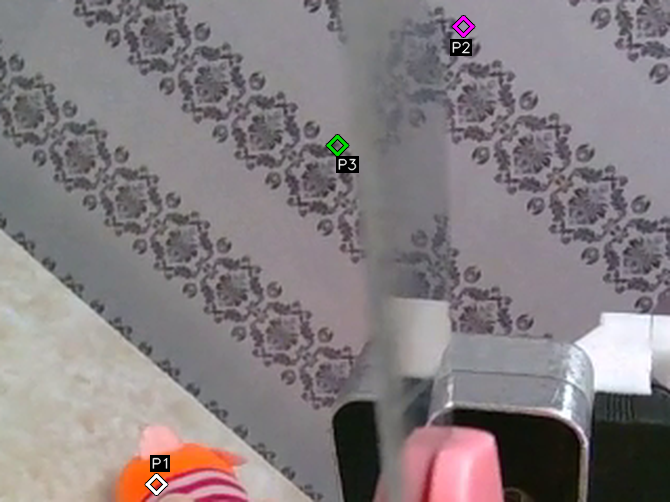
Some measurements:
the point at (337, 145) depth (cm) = 70.0
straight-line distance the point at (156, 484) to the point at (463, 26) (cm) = 40.3
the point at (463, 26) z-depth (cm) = 64.9
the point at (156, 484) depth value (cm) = 53.3
